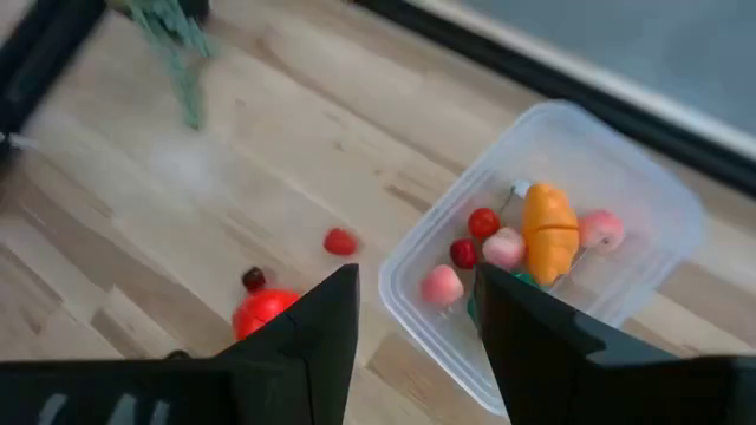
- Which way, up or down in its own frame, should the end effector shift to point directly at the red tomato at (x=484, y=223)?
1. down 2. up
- 1.
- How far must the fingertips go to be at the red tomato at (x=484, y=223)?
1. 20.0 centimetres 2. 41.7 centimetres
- 1.
